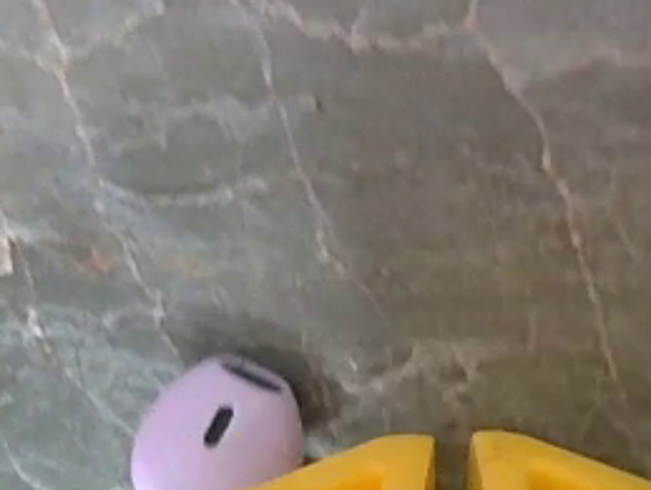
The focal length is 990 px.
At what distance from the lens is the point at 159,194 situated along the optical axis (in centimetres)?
9.5

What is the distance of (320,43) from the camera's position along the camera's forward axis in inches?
3.14

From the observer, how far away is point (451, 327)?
0.09 m

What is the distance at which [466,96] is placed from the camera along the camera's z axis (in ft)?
0.25

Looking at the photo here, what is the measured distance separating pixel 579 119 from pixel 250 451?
0.04 meters

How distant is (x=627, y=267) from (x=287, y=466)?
39 millimetres

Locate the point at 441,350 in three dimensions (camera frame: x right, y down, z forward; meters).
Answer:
(0.011, 0.009, 0.090)

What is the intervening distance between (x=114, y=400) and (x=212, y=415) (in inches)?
0.84

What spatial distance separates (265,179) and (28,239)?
0.03m

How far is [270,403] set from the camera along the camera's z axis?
9.7cm

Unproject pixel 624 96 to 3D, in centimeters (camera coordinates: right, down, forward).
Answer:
(2.2, -1.1, 7.1)

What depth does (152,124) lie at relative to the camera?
0.300ft

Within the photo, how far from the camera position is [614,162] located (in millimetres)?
73

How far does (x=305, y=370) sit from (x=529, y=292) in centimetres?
2.6

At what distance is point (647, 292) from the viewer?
7.8cm

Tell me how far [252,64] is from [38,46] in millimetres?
22

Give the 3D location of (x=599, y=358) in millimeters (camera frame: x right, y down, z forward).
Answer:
(23, 10, 83)

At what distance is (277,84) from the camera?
8.4cm
